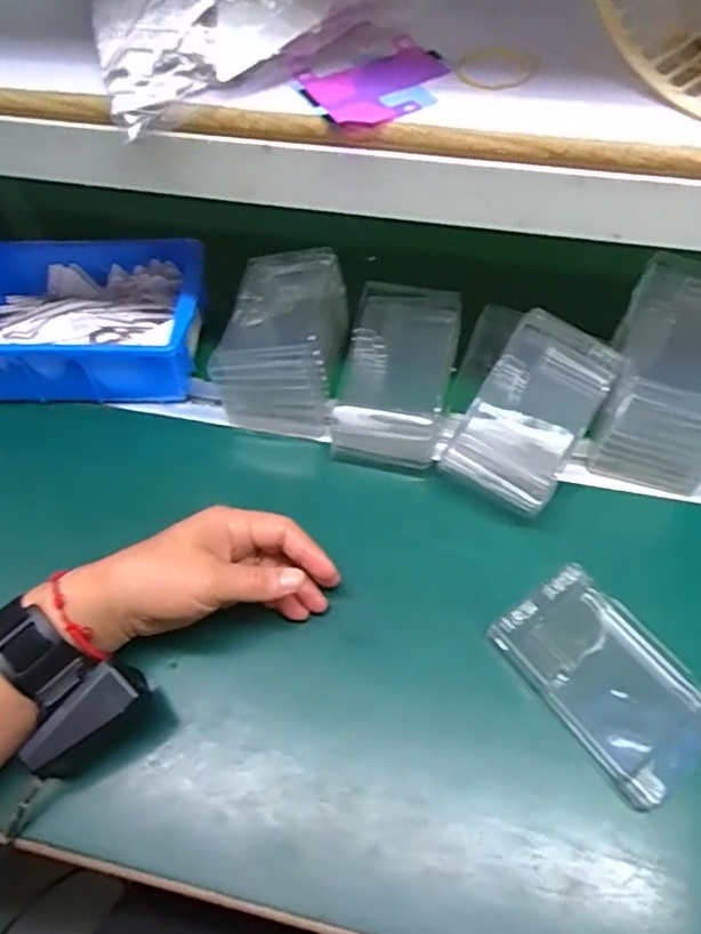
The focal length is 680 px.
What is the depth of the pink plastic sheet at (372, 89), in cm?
37.3
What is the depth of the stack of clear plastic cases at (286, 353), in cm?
53.1
